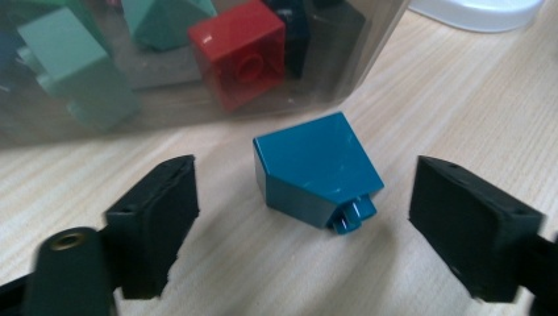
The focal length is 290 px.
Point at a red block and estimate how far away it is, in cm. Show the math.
Position in the image: (240, 55)
Edges: (202, 73), (285, 33)
Size in pixels = √((285 - 202)² + (73 - 33)²) = 92 px
Actual size ≈ 3.1 cm
Depth = focal length · actual size / size in pixels = 290 · 3.1 / 92 = 9.8 cm
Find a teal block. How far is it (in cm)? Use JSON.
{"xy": [316, 169], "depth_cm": 8.8}
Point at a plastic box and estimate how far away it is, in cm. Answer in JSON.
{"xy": [163, 104], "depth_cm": 11.1}
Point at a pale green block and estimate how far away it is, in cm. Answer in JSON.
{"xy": [75, 73], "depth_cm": 8.9}
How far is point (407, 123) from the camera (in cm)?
13.2
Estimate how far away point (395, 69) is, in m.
0.148
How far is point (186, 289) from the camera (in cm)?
9.8
